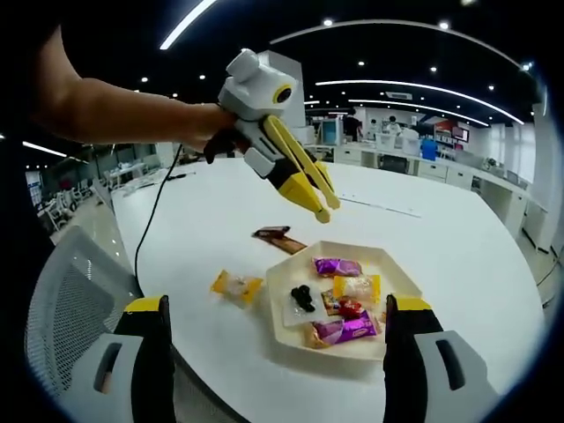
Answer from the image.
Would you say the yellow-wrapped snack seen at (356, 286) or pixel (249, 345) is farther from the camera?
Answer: yellow-wrapped snack seen at (356, 286)
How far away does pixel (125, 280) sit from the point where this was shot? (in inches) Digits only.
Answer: 10.1
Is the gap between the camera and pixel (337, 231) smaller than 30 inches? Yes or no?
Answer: yes
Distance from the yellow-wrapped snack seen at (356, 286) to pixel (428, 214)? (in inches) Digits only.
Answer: 16.9
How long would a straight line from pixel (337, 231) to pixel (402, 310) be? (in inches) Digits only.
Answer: 13.5
